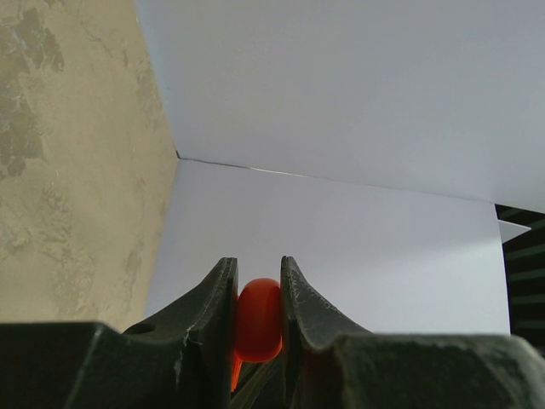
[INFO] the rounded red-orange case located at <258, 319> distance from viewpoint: 0.13 m.
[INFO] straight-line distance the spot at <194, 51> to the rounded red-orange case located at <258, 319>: 0.54 m.
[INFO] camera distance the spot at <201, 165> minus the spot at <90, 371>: 0.86 m.
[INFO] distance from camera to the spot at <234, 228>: 0.83 m.
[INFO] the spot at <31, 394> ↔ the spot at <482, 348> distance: 0.04 m.
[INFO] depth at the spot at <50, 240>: 0.33 m.
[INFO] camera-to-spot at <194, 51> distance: 0.55 m.
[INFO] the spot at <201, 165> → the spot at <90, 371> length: 0.88 m.
